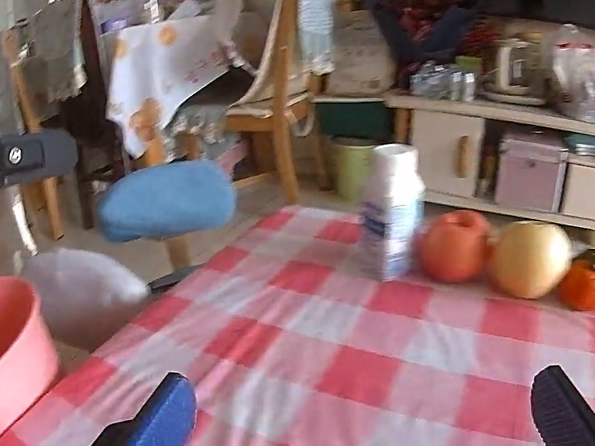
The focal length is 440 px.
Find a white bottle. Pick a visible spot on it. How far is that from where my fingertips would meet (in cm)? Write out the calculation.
Where the fingertips would meet: pixel (366, 374), depth ≈ 12.9 cm
White bottle: pixel (390, 202), depth ≈ 42.0 cm
Ahead = object depth − fingertip depth = 42.0 − 12.9 = 29.1 cm
Right of the fingertips ≈ 2.6 cm
Down from the fingertips ≈ -8.6 cm
Straight-line distance = √(ahead² + right² + down²) = √(29.1² + 2.6² + (-8.6)²) = 30.5 cm
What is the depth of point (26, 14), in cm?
326.4
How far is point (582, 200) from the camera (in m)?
1.35
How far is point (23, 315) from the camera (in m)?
0.36
